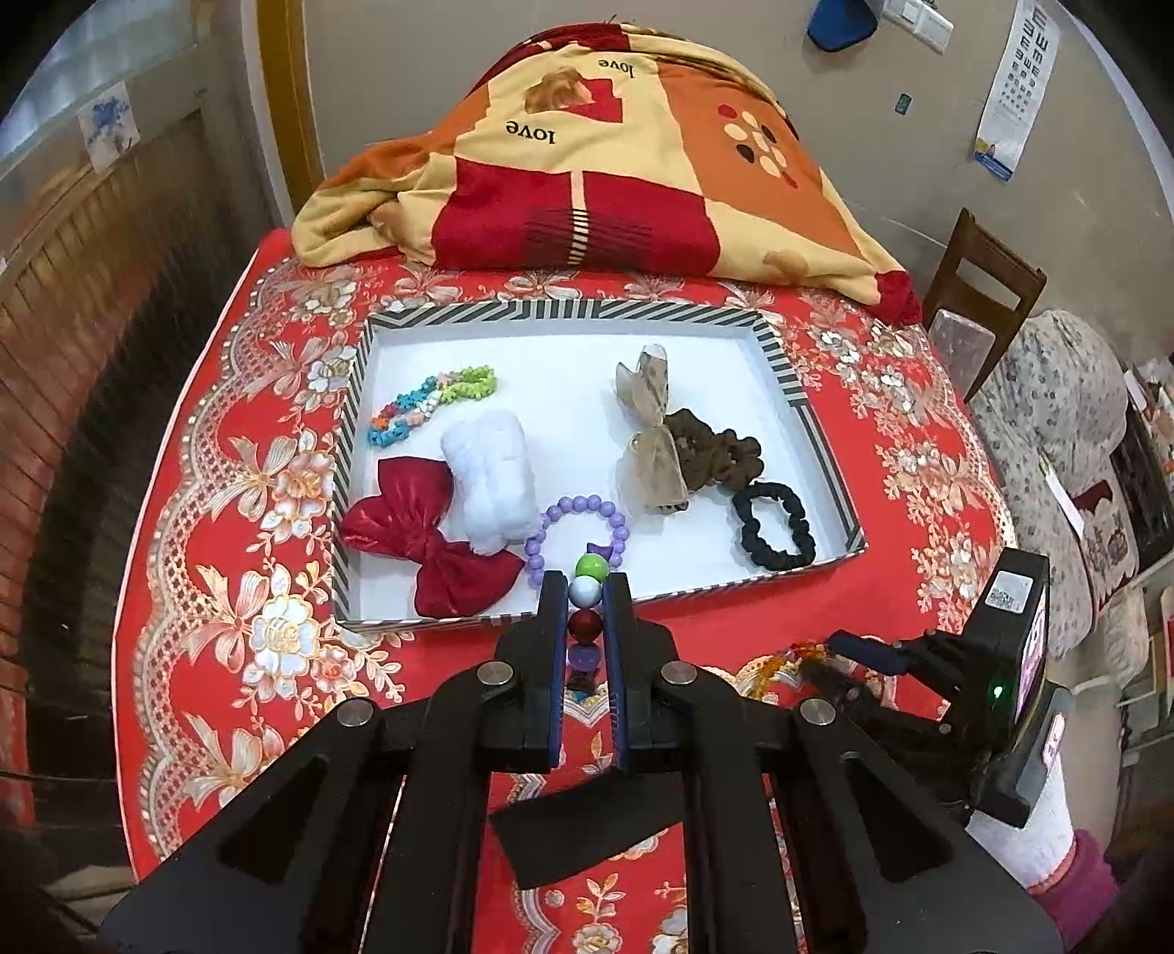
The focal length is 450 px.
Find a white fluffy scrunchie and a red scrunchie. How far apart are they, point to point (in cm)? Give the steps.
White fluffy scrunchie: at (486, 455), depth ~ 24.1 cm
Red scrunchie: at (397, 521), depth ~ 23.8 cm
Difference in the image plane ~ 6.3 cm
Depth difference = 24.1 - 23.8 = 0.3 cm
Total distance = sqrt(difference in the image plane**2 + depth difference**2) = sqrt(6.3**2 + 0.3**2) = 6.3 cm
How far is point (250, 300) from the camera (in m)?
0.340
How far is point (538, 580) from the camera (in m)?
0.252
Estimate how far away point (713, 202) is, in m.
0.400
